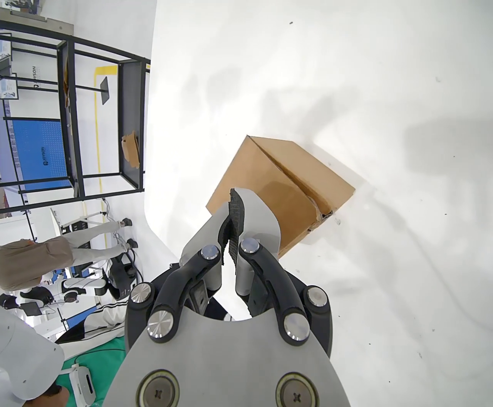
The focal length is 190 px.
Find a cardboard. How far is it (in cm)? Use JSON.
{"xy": [129, 142], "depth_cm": 107.2}
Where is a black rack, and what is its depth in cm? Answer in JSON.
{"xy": [132, 69], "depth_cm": 96.9}
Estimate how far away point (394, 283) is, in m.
0.154
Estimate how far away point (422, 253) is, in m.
0.136
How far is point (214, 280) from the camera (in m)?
0.086
